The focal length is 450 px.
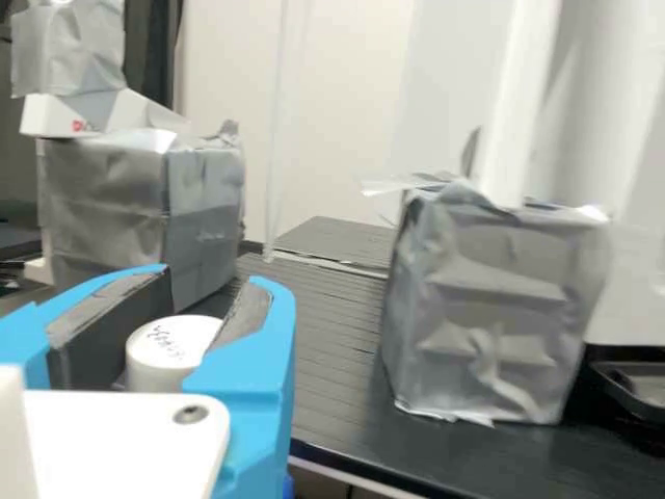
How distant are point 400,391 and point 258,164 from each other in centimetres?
88.3

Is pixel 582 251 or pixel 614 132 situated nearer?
pixel 582 251

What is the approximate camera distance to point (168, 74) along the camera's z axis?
100.2cm

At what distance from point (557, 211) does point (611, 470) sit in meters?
0.125

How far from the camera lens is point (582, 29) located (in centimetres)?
26.4

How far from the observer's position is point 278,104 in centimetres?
24.1

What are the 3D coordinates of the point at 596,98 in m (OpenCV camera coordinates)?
(0.145, -0.085, 0.256)

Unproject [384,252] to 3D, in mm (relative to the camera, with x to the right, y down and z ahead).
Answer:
(60, 4, 561)

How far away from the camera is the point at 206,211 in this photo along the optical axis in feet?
1.055

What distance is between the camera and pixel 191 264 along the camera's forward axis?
1.042ft

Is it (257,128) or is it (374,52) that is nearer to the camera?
(374,52)

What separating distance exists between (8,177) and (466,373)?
3.549 feet

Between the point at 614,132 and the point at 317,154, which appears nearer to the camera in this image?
the point at 614,132

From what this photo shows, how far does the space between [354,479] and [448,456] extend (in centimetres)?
4.5

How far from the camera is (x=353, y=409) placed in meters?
0.238

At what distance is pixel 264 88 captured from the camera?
1014 mm

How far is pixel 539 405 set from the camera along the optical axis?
242mm
